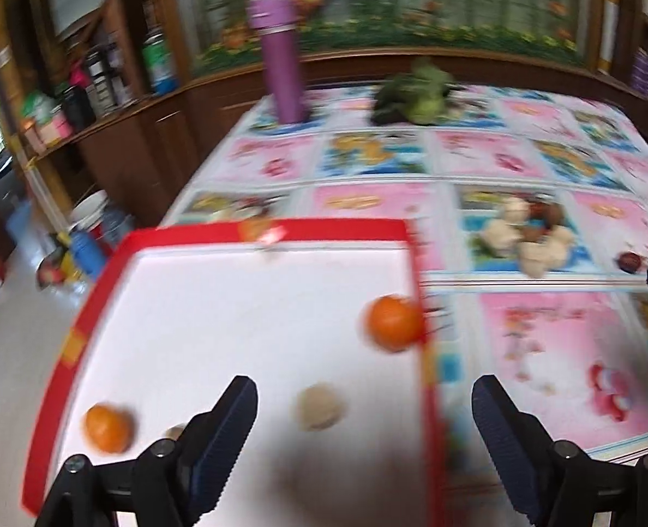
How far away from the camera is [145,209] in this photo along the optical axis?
151.8 centimetres

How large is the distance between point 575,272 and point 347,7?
1353 mm

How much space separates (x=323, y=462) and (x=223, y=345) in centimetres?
10.5

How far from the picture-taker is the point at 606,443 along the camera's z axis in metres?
0.13

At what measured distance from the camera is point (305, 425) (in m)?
0.17

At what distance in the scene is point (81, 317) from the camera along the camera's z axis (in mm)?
220

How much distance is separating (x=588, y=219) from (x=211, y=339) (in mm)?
371

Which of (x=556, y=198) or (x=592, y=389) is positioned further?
(x=556, y=198)

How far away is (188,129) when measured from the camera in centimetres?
135.5

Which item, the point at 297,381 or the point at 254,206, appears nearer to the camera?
the point at 297,381

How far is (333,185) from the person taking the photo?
1.179 feet

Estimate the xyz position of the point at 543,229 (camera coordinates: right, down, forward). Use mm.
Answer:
(203, -36, 266)

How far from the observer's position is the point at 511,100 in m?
0.50

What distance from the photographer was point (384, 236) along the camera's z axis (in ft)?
0.87

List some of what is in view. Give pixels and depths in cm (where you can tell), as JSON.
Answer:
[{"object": "red-rimmed white tray", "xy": [176, 232], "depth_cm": 28.5}, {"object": "brown fruit", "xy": [176, 432]}, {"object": "large orange", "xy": [393, 324], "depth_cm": 18.6}, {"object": "pale tan fruit", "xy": [319, 407], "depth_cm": 16.6}]

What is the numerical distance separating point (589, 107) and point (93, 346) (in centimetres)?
86.5

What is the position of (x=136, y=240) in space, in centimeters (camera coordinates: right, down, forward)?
(-18.4, -2.5, 29.1)

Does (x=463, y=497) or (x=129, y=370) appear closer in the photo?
(x=463, y=497)
